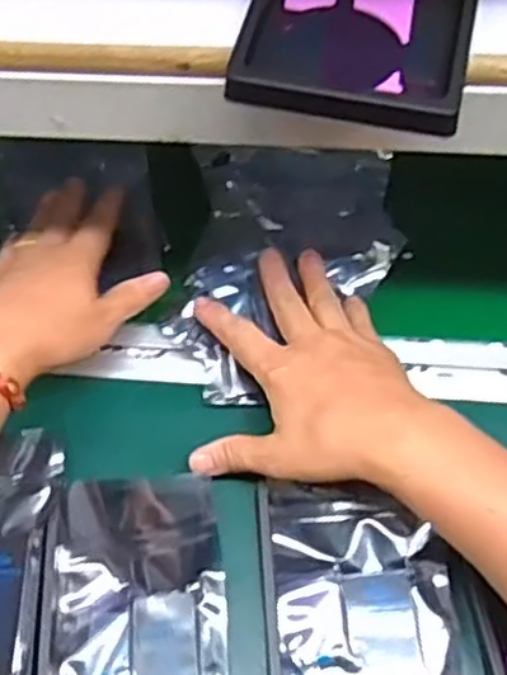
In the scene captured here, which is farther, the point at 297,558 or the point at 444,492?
the point at 297,558

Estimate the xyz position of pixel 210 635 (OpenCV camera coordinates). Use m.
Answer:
(-0.024, 0.157, 0.438)

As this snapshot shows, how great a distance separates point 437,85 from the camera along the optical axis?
0.34m

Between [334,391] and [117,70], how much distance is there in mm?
196

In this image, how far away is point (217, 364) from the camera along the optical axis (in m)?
0.52

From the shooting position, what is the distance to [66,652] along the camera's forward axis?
1.440ft

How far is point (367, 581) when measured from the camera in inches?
18.12

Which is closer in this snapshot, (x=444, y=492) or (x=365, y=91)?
(x=365, y=91)

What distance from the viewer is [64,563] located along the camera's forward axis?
0.46 m

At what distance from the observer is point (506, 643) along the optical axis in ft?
1.48

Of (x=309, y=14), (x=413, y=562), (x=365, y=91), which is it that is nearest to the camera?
(x=365, y=91)

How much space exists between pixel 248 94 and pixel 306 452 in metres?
0.19

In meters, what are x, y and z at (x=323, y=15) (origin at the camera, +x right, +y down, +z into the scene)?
(0.030, -0.141, 0.367)

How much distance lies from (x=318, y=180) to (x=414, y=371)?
144 millimetres

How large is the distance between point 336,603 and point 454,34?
0.961ft

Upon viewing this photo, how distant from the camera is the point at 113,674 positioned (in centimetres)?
43.5

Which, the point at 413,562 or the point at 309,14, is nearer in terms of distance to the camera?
the point at 309,14

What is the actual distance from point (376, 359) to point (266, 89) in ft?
0.60

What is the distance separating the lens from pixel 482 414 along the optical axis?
53.1cm

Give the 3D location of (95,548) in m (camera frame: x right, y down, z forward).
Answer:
(-0.091, 0.121, 0.468)

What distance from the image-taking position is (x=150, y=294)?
1.672 feet

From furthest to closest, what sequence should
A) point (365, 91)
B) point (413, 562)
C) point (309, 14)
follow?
point (413, 562) > point (309, 14) > point (365, 91)

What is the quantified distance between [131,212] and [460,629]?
1.105ft
